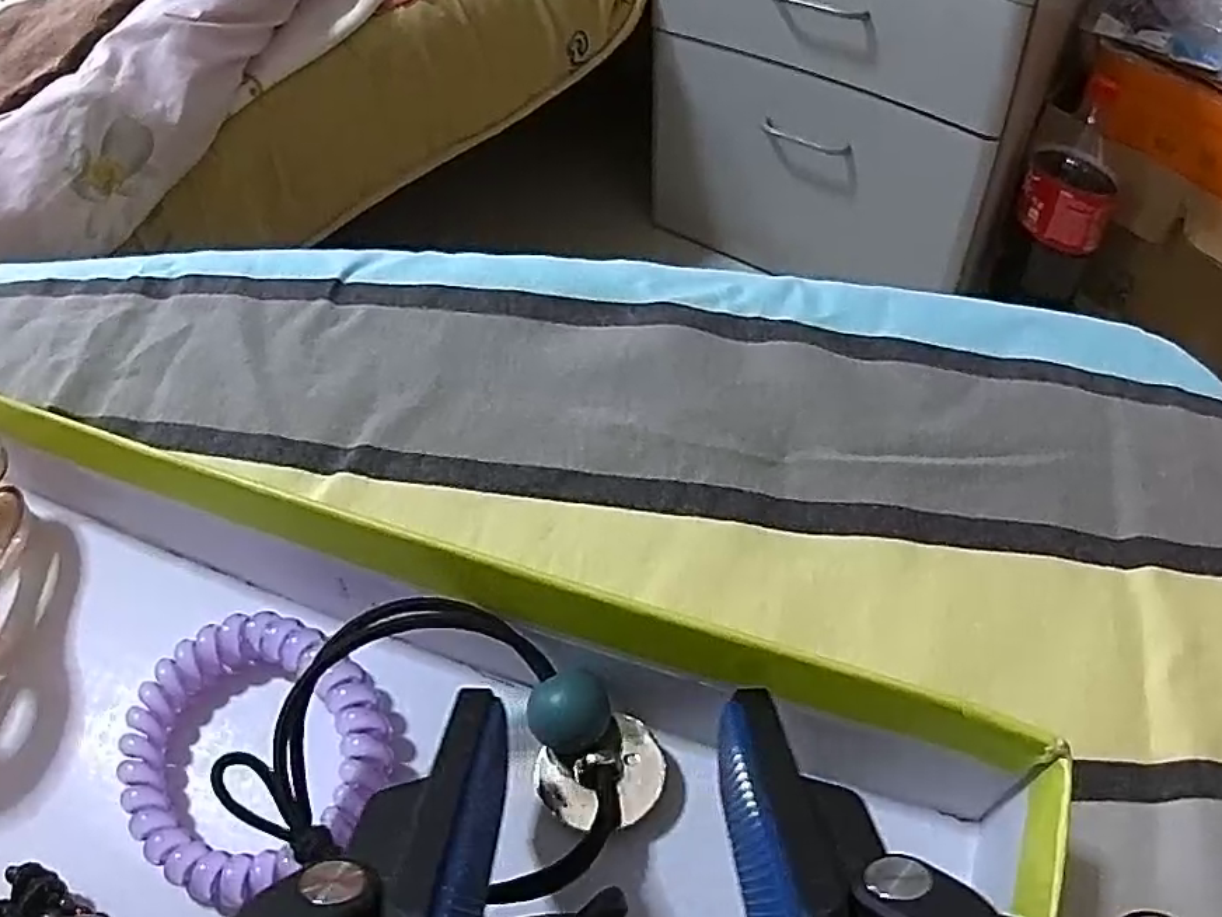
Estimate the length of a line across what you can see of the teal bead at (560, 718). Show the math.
Physical size ≈ 1.3 cm
Edge pixels: (534, 736), (605, 689)
Size in pixels = √((605 - 534)² + (736 - 689)²) = 85 px
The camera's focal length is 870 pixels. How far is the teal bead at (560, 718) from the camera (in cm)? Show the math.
Distance from the camera = focal length · physical size / size in pixels = 870 · 1.3 / 85 = 13.3 cm
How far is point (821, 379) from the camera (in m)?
0.190
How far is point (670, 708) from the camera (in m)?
0.135
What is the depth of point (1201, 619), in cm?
15.0
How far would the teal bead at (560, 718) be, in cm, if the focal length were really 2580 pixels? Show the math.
Distance from the camera = focal length · physical size / size in pixels = 2580 · 1.3 / 85 = 39.5 cm
